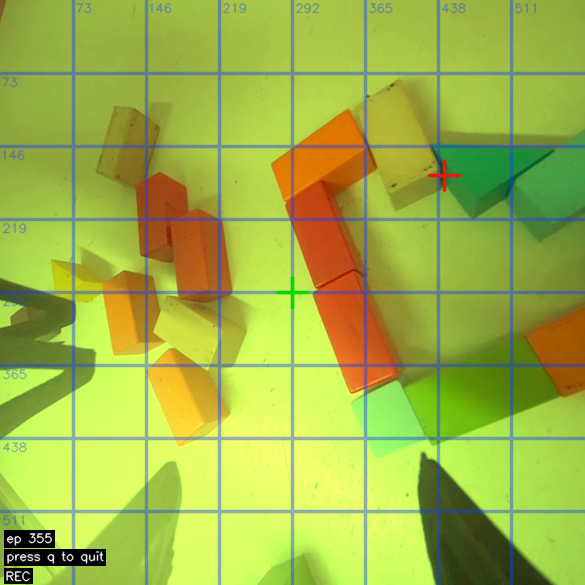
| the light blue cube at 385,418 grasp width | 2.9 cm |
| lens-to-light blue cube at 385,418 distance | 17.4 cm |
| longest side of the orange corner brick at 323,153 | 6.0 cm |
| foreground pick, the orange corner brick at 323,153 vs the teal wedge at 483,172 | The teal wedge |
